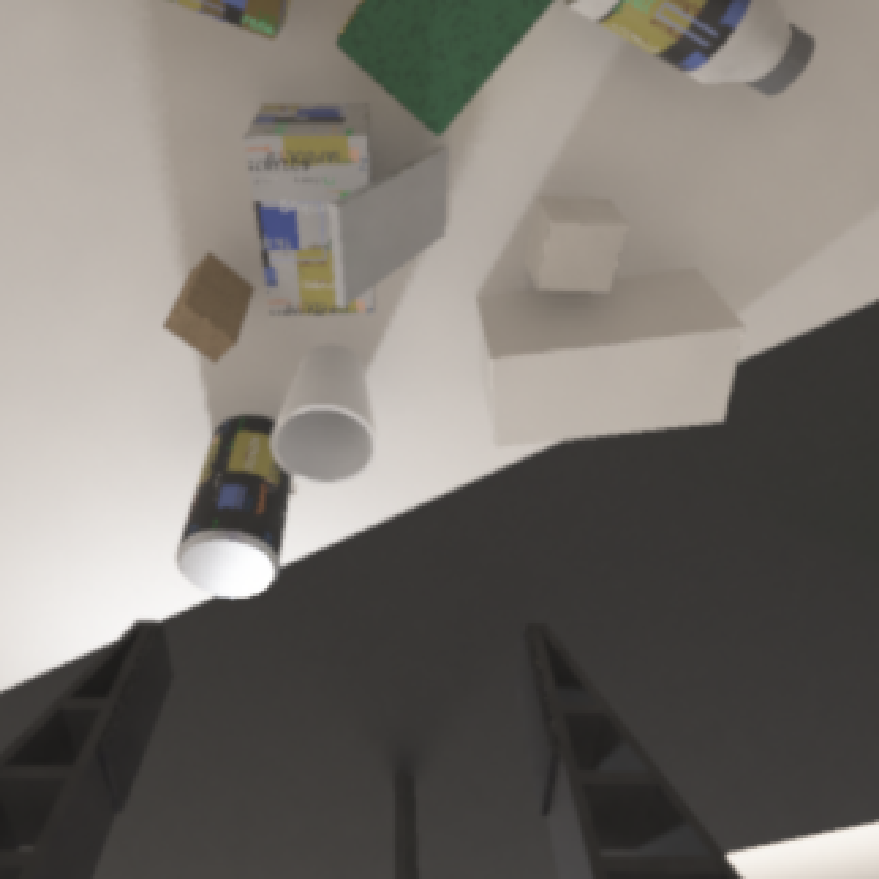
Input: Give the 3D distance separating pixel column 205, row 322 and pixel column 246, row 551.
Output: 0.144 m.
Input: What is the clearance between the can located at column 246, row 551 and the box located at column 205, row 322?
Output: 0.089 m.
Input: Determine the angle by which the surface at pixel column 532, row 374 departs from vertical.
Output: 90°.
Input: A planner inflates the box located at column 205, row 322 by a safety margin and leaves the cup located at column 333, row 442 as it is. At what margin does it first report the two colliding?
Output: 0.050 m.
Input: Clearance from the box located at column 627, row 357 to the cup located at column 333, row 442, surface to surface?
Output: 0.074 m.
